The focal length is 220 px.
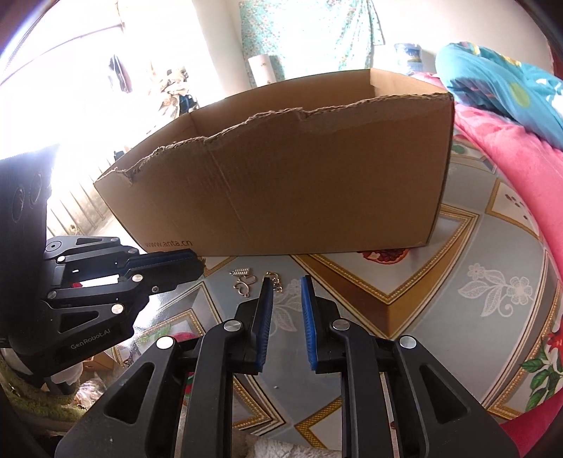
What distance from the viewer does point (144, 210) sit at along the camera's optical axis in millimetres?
166

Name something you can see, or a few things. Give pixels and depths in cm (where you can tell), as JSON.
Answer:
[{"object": "floral bedspread", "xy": [475, 299]}, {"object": "gold clasp", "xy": [275, 280]}, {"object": "looped charm", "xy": [242, 286], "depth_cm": 18.5}, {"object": "cardboard box", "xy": [282, 169], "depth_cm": 12.0}]

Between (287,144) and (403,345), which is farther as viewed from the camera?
(287,144)

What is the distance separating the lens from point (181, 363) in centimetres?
6.8

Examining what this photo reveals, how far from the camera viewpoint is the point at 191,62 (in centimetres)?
139.8

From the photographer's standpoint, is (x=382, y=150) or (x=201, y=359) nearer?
(x=201, y=359)

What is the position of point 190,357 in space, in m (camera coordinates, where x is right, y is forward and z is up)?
(-0.038, 0.069, -0.050)

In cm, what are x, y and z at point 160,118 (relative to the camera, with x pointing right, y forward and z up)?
(-123.6, 163.9, 111.2)

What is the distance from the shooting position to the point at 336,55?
1.536 metres

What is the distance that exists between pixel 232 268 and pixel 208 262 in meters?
0.029

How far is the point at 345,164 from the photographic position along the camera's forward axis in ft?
0.375

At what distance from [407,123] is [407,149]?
0.015 metres

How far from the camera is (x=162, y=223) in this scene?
6.95 inches

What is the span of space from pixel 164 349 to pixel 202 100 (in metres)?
2.248

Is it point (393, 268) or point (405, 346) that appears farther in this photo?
point (393, 268)

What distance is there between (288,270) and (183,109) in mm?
2287

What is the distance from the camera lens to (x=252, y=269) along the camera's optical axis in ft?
0.633

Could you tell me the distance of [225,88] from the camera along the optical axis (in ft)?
5.324
